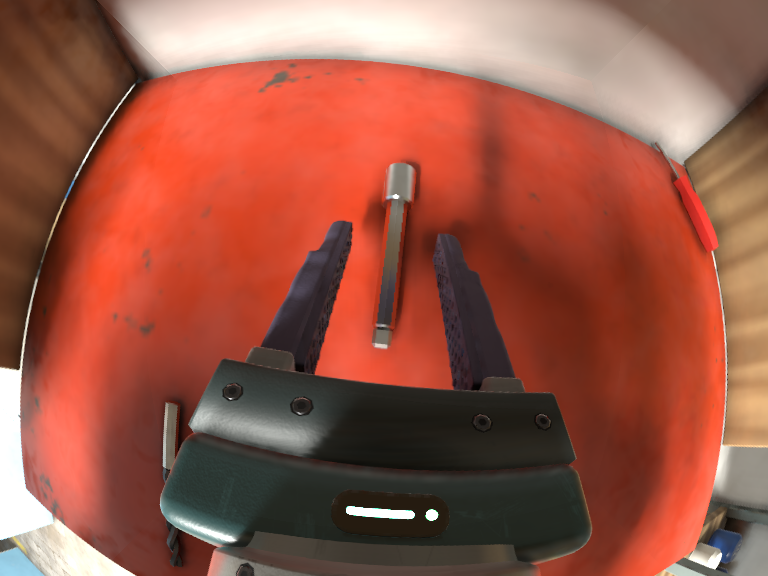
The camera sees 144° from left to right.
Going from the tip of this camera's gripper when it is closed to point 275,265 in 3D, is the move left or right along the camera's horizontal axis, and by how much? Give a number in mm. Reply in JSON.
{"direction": "left", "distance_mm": 78}

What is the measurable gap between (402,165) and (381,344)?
120 millimetres

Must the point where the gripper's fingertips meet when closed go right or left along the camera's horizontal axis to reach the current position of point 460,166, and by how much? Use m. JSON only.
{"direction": "right", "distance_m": 0.056}

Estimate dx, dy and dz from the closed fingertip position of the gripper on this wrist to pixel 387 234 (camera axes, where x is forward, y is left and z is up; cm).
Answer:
(2.3, 0.3, 0.8)

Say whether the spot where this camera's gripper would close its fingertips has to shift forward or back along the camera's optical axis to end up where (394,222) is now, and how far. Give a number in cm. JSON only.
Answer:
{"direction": "forward", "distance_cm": 2.5}

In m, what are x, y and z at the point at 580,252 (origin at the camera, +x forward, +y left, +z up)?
(0.214, -0.161, 0.029)

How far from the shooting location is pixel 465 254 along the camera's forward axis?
0.677 ft

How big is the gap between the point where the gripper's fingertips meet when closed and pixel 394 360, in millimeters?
73

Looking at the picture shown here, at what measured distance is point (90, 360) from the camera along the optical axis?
6.50 inches

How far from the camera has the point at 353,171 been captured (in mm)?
220

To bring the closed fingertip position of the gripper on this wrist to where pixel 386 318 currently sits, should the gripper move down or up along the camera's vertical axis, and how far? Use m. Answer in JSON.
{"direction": "down", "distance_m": 0.043}

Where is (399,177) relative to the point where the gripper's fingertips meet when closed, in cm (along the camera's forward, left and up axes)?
(3.0, -0.5, 4.8)

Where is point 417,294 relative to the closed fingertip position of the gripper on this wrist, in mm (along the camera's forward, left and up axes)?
(30, -16, -30)

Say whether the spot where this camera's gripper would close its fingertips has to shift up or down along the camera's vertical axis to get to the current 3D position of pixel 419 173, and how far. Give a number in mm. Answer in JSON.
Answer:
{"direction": "up", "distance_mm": 62}

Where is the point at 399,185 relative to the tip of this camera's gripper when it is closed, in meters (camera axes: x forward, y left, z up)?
(0.028, -0.005, 0.042)

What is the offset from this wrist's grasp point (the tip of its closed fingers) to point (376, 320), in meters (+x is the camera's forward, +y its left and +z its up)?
(0.009, 0.010, -0.044)

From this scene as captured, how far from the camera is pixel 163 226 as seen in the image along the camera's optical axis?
20.0 cm

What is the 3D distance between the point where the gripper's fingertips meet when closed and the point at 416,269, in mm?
41
